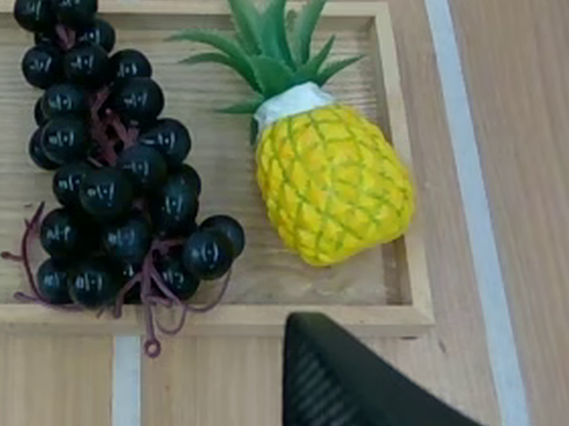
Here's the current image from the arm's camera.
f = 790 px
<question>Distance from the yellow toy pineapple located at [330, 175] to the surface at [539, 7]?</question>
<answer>7.6 in</answer>
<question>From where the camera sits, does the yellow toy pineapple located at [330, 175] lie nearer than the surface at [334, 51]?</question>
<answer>Yes</answer>
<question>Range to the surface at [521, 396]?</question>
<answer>14.5 in</answer>
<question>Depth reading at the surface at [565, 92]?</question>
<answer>16.7 in</answer>
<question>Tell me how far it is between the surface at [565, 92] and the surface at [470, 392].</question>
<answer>6.4 in</answer>
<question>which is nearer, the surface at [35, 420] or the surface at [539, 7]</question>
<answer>The surface at [35, 420]</answer>
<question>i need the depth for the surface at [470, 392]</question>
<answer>14.4 in</answer>
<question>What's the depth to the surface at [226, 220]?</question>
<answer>13.2 in</answer>
